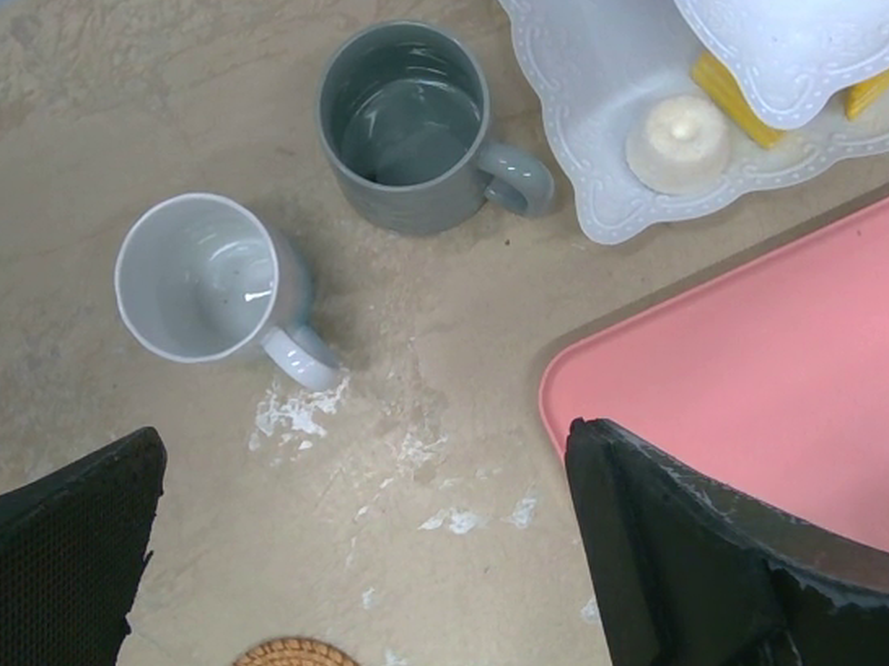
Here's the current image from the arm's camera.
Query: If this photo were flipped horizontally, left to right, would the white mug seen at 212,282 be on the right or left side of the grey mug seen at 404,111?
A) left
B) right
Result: B
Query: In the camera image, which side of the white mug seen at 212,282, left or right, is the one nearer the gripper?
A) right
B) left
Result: A
